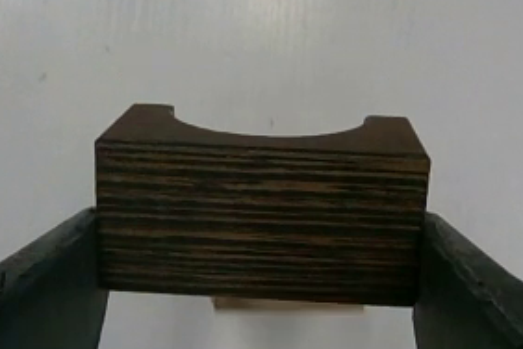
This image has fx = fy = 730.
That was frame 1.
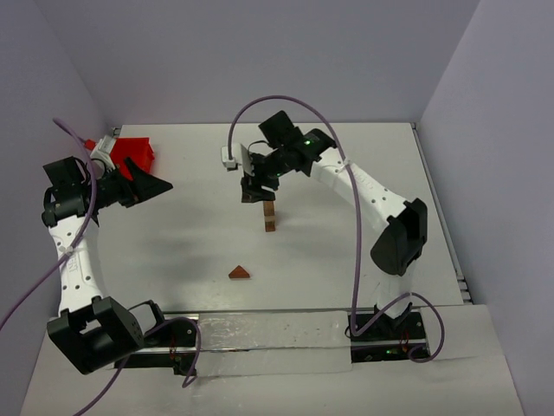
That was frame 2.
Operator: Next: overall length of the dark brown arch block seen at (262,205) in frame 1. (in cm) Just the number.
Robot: 6
